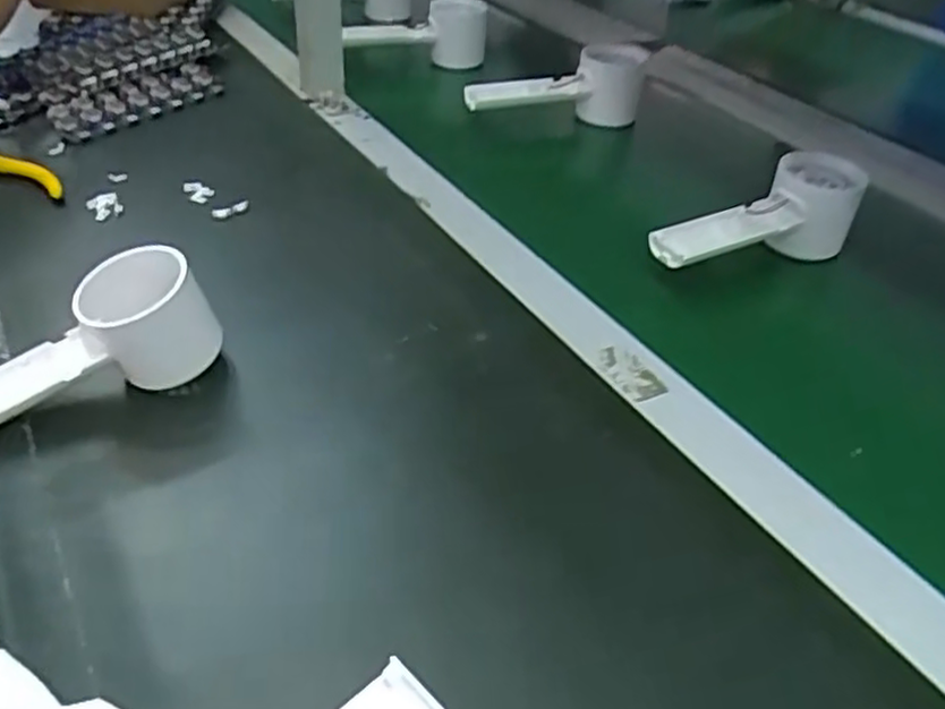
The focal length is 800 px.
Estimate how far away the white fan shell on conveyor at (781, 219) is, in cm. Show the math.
Edge pixels: (648, 235), (852, 223)
Real size ≈ 13.1 cm
Size in pixels = √((852 − 648)² + (235 − 223)²) = 204 px
Distance = focal length × real size / size in pixels = 800 × 13.1 / 204 = 51.4 cm
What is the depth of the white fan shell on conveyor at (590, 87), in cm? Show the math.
Edge pixels: (463, 88), (638, 105)
Real size ≈ 14.6 cm
Size in pixels = √((638 − 463)² + (105 − 88)²) = 176 px
Distance = focal length × real size / size in pixels = 800 × 14.6 / 176 = 66.4 cm
